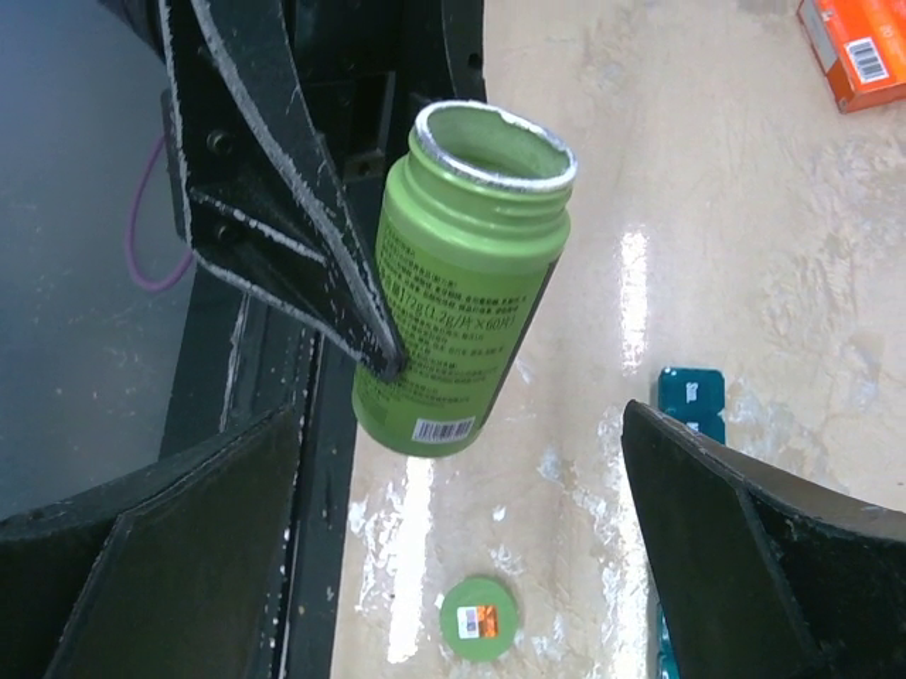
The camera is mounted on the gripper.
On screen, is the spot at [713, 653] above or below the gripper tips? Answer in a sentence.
In the picture, the spot at [713, 653] is below the gripper tips.
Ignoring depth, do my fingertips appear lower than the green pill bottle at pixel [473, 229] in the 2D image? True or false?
True.
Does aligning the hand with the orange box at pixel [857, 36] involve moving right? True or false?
True
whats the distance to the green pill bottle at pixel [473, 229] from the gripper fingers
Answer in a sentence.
The gap between the jaw tips and the green pill bottle is about 0.050 m.
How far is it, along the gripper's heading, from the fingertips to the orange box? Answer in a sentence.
Projected onto the approach axis, the distance from the fingertips to the orange box comes to 0.346 m.
